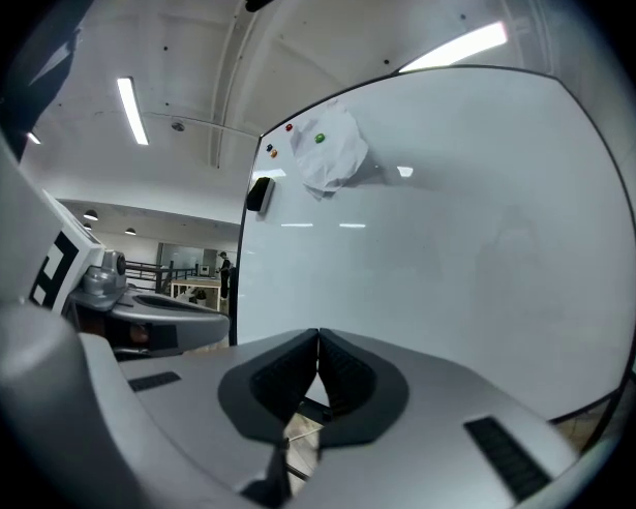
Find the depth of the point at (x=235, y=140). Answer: 241.6 centimeters.
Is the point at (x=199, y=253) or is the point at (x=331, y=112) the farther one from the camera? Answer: The point at (x=199, y=253).
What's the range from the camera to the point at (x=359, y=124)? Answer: 33.2 centimeters.
